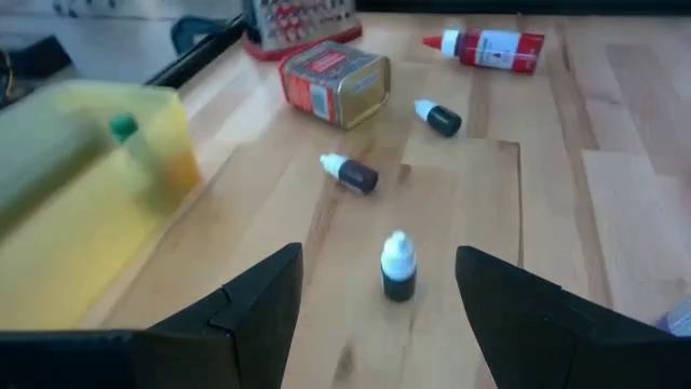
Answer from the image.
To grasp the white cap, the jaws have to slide right.
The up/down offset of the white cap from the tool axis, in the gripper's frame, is 3.5 centimetres down.
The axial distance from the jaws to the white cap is 5.4 centimetres.
